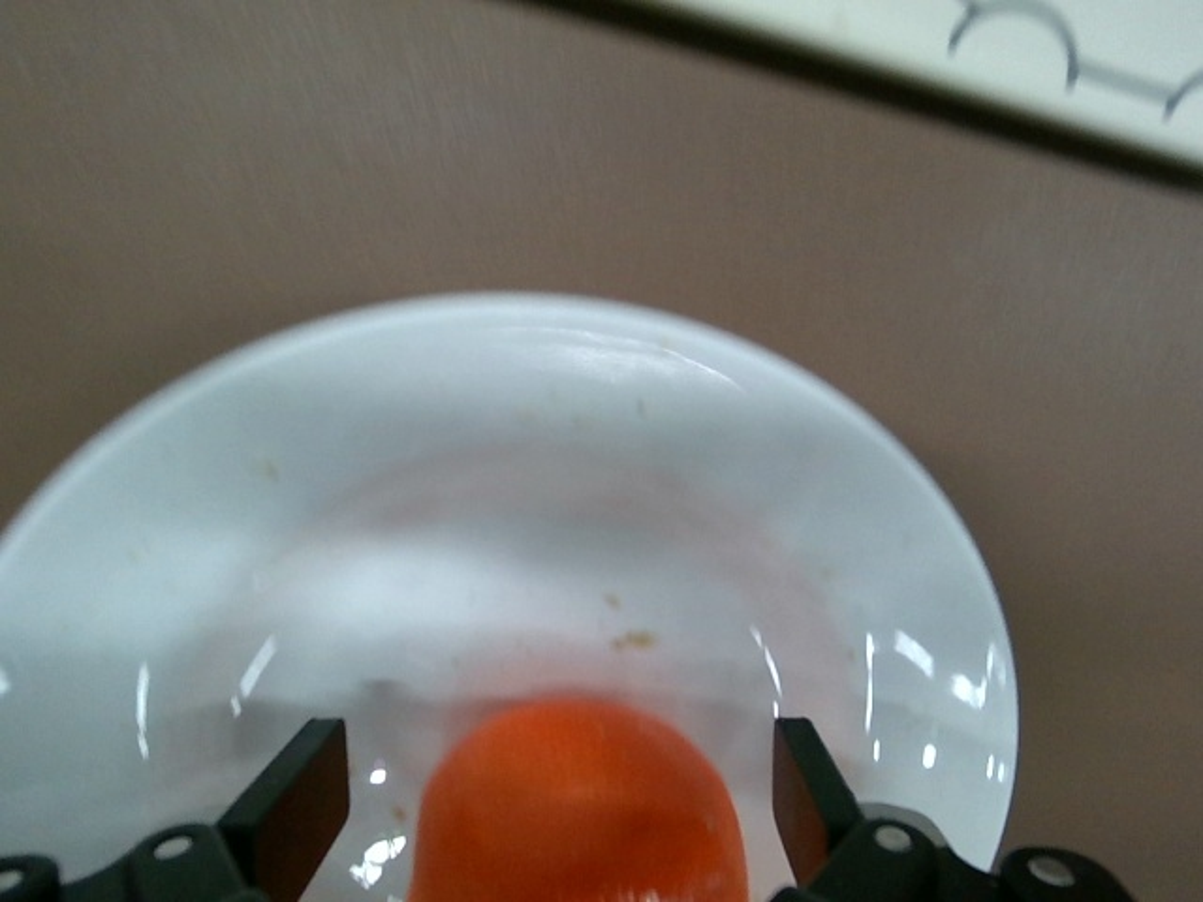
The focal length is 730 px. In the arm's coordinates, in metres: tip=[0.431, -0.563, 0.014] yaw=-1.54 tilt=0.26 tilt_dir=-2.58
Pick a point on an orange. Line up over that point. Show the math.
Orange: at (574, 799)
Where the gripper would land: (561, 734)
Gap right in the image ≈ 0.001 m
Gap up in the image ≈ 0.001 m
Image right, in the arm's axes = (cos(yaw), sin(yaw)) = (cos(-1.54), sin(-1.54)) = (0.031, -1.000)
Image up, in the arm's axes = (-sin(yaw), cos(yaw)) = (1.000, 0.031)
Move = gap right × image right + gap up × image up = 0.001 × (0.031, -1.000) + 0.001 × (1.000, 0.031) = (0.001, -0.001) m
Target = tip + move = (0.431, -0.563) + (0.001, -0.001) = (0.432, -0.564) m
Distance to move = √(0.001² + (-0.001)²) = 0.001 m
Lined up to begin with (within 0.02 m)? 0.001 < 0.02, so yes
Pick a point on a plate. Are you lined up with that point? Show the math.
Plate: at (406, 517)
Where the gripper would land: (561, 734)
Gap right in the image ≈ -0.031 m
Gap up in the image ≈ 0.049 m
Image right, in the arm's axes = (cos(yaw), sin(yaw)) = (cos(-1.54), sin(-1.54)) = (0.031, -1.000)
Image up, in the arm's axes = (-sin(yaw), cos(yaw)) = (1.000, 0.031)
Move = gap right × image right + gap up × image up = -0.031 × (0.031, -1.000) + 0.049 × (1.000, 0.031) = (0.048, 0.033) m
Target = tip + move = (0.431, -0.563) + (0.048, 0.033) = (0.479, -0.530) m
Distance to move = √(0.048² + 0.033²) = 0.058 m
Lined up (within 0.02 m)? 0.058 ≥ 0.02, so no
